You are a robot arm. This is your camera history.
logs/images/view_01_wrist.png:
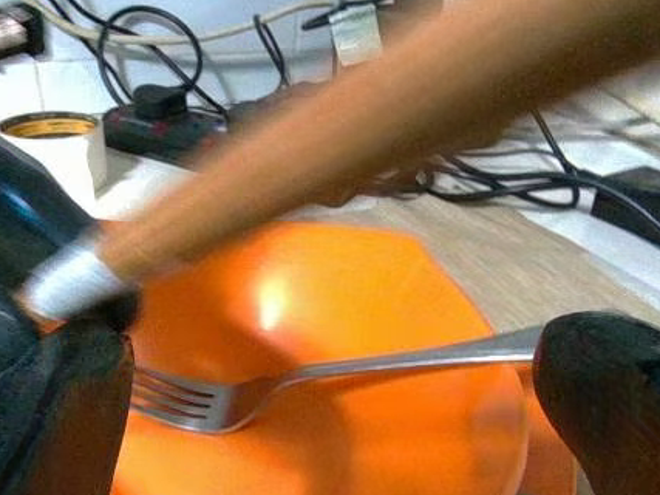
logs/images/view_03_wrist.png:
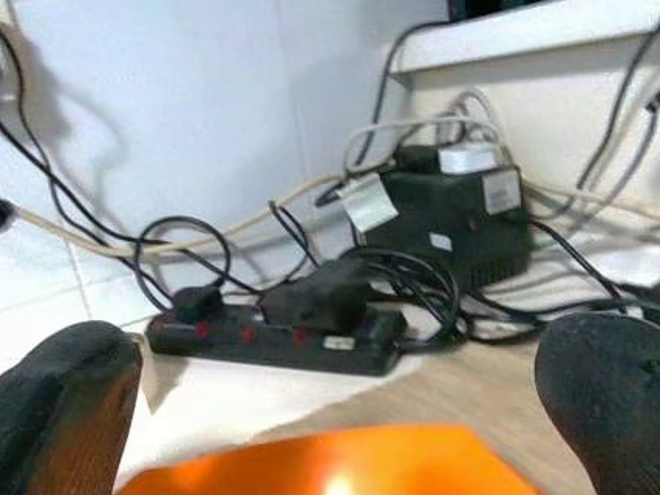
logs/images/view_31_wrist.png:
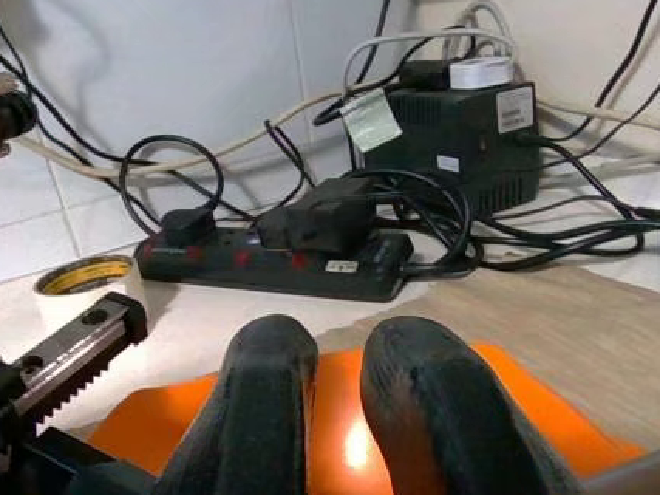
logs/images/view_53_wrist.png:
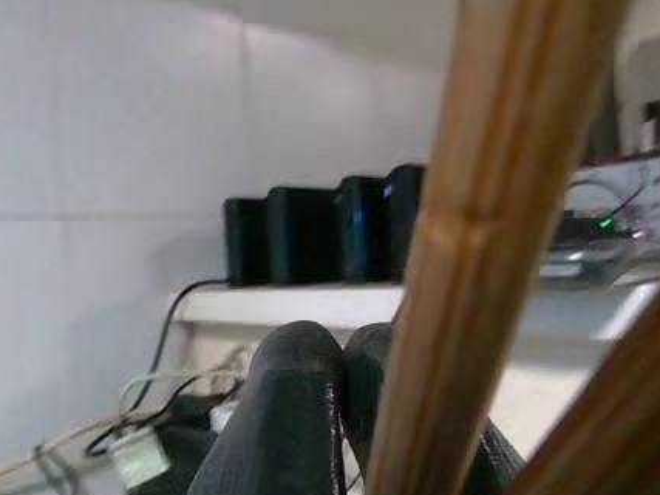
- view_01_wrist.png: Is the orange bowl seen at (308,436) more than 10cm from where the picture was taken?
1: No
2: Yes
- 2: Yes
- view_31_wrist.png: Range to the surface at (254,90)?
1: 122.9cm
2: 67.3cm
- 2: 67.3cm
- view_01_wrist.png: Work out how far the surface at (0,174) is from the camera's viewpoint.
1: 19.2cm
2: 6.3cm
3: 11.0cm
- 3: 11.0cm
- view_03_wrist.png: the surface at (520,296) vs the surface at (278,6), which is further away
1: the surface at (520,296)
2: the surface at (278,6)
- 2: the surface at (278,6)
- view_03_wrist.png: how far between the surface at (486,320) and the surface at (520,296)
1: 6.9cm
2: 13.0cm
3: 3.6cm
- 1: 6.9cm
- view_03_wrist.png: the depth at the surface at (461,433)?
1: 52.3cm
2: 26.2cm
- 2: 26.2cm
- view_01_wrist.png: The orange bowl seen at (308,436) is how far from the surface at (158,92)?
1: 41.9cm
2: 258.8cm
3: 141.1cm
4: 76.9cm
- 1: 41.9cm
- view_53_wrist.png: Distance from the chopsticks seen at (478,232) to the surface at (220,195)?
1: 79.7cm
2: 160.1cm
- 1: 79.7cm
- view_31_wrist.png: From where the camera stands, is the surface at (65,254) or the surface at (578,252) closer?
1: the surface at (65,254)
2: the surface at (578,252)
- 2: the surface at (578,252)
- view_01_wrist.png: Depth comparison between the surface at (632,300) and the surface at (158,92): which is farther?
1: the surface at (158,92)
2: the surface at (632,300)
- 1: the surface at (158,92)
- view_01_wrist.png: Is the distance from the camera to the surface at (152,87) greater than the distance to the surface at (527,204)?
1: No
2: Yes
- 2: Yes
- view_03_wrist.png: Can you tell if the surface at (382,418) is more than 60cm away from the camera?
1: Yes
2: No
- 2: No
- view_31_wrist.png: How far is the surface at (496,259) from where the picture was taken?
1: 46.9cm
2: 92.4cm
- 1: 46.9cm
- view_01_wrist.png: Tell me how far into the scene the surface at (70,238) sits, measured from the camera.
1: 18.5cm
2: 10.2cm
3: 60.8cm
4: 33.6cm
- 2: 10.2cm
